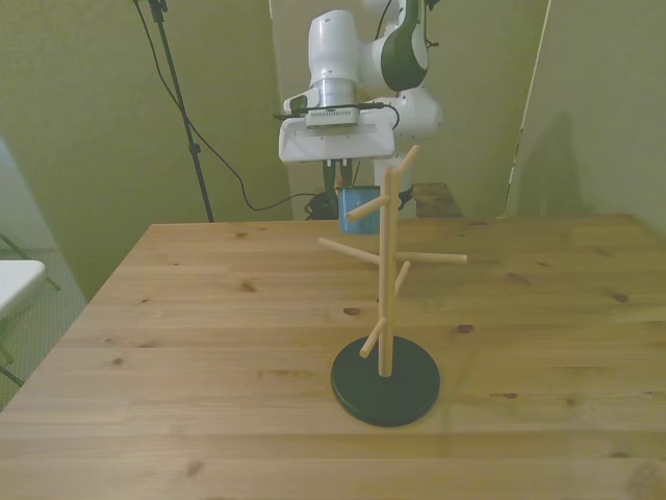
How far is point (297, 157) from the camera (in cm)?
70.6
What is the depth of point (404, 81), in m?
0.715
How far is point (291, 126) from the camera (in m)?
0.701
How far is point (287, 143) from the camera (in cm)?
70.3
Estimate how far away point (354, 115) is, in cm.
69.0
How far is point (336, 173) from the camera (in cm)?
71.1
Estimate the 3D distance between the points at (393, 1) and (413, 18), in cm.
6.4
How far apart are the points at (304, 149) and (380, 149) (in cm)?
12.9
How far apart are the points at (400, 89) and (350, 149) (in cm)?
15.3
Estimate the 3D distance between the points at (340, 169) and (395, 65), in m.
0.199
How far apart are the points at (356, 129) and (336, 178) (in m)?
0.088
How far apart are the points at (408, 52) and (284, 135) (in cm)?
25.2
